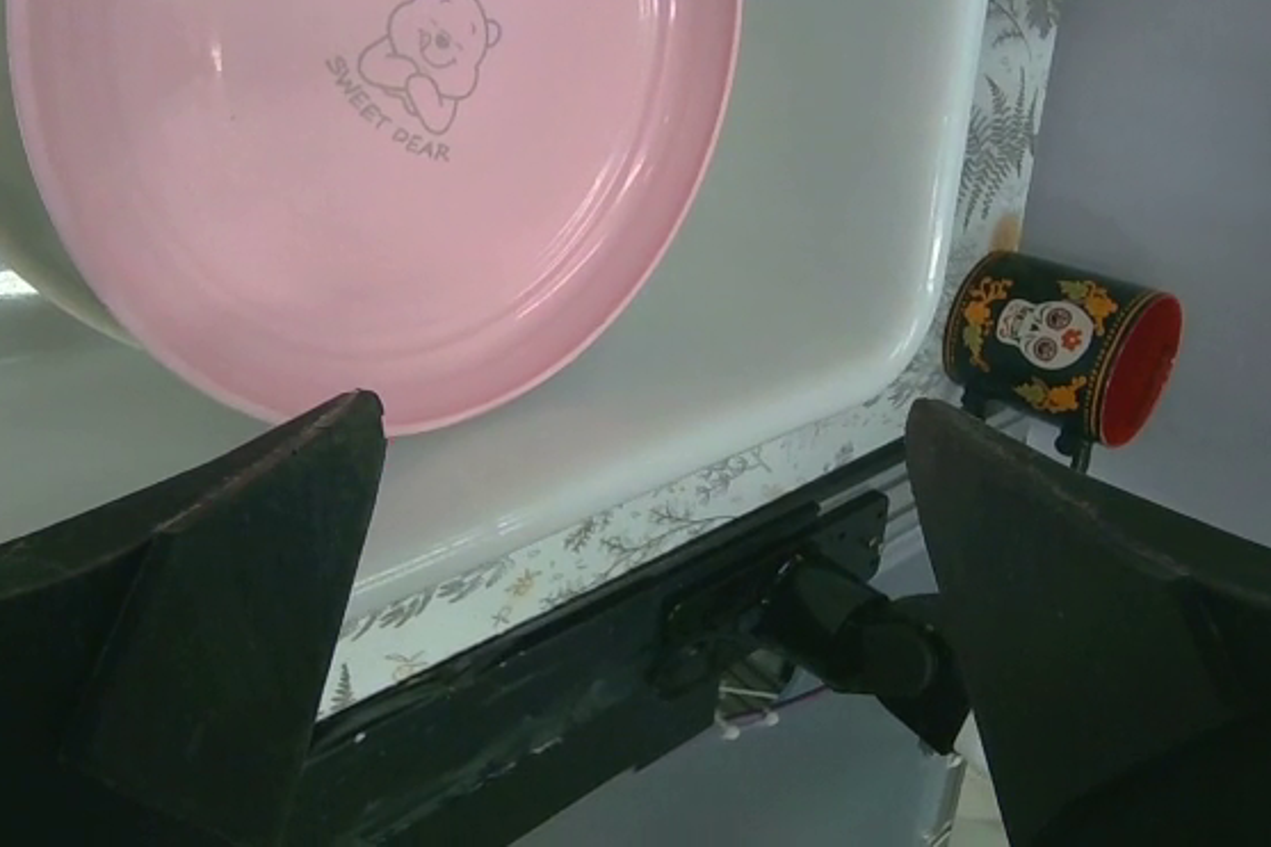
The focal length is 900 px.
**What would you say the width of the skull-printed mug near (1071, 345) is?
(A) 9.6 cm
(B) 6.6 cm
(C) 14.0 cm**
A

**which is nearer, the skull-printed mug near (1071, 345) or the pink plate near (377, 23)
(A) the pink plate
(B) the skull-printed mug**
A

